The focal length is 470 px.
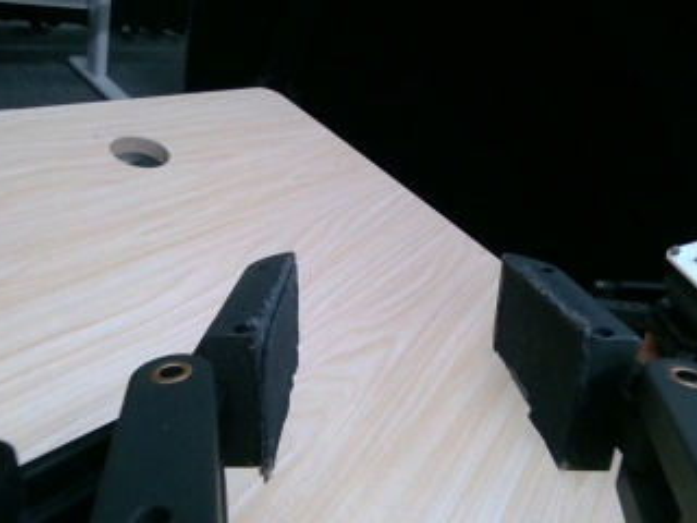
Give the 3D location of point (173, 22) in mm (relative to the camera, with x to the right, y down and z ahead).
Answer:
(-783, -1067, 2101)

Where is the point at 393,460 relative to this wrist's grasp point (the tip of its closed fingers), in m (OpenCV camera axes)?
(0.016, 0.119, 0.184)

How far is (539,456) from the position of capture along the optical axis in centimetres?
34.3

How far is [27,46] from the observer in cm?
168.9

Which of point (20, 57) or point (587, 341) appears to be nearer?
point (587, 341)

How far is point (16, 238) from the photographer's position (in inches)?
12.23

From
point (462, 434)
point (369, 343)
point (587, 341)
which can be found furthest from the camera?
point (369, 343)

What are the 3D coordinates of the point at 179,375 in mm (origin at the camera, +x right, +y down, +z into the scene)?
(-23, 16, 66)

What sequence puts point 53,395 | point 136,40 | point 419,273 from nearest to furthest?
point 53,395
point 419,273
point 136,40

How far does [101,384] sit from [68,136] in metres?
0.250

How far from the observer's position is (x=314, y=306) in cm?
36.9

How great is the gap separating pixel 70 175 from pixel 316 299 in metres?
0.217

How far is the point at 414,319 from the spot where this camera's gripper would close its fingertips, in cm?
29.5

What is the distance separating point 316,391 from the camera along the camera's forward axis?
12.32 inches

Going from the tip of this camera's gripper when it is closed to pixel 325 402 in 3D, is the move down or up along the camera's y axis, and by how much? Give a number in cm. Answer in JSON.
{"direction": "down", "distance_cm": 8.5}

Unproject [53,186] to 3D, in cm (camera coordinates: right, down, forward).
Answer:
(-22.3, -5.7, 35.6)

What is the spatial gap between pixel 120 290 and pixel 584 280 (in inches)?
45.18

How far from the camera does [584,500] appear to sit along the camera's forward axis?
329 millimetres

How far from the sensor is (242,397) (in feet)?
0.237

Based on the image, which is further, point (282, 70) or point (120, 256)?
point (282, 70)

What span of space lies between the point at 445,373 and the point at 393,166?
111.8 cm

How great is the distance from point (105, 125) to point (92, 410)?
290 mm

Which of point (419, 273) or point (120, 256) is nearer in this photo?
point (120, 256)

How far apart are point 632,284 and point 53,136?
50.6cm

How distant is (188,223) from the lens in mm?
383

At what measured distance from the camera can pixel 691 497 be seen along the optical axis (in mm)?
50

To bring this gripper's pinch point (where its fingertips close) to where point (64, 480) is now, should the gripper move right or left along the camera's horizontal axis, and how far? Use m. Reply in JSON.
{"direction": "left", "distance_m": 0.047}
